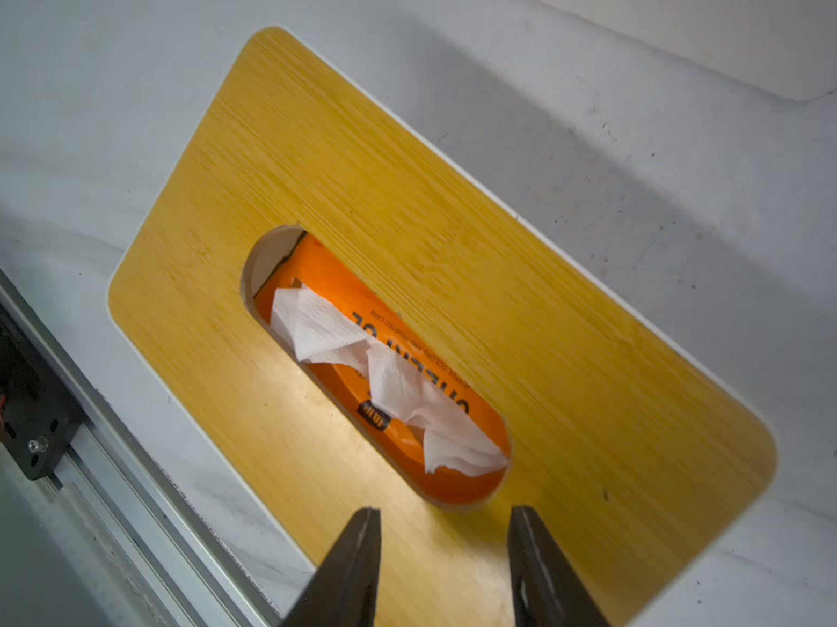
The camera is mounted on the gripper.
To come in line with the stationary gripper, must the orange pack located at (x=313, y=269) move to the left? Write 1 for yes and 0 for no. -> 0
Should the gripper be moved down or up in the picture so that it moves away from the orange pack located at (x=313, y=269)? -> down
